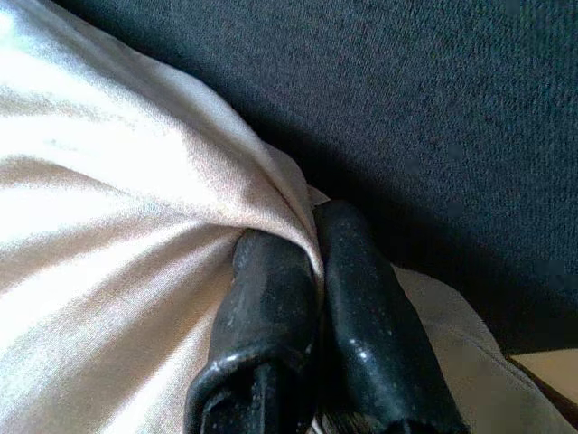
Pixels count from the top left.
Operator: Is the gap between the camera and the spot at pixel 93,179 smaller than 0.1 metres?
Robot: yes
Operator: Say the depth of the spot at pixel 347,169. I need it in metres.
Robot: 0.133 metres
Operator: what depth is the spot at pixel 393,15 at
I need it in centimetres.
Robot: 9.7 centimetres
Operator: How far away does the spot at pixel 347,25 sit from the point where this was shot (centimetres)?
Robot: 10.5 centimetres
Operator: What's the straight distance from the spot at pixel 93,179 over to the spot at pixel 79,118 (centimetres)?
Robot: 1.4 centimetres
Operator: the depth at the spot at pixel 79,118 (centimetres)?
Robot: 8.3 centimetres
